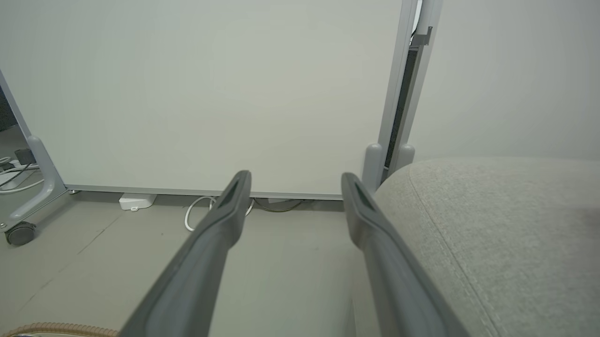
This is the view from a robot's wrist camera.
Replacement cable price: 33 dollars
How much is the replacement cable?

The replacement cable costs 33 dollars.

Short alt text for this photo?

Gripper facing a white board

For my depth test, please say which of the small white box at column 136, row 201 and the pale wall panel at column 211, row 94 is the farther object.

The small white box.

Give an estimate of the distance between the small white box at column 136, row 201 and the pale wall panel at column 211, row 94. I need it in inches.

17.7 inches.

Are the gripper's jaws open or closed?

Open

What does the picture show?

Two grey gripper fingers point toward a large white board on a wheeled stand, with a light grey fabric seat or cushion on the right and cables on the floor.

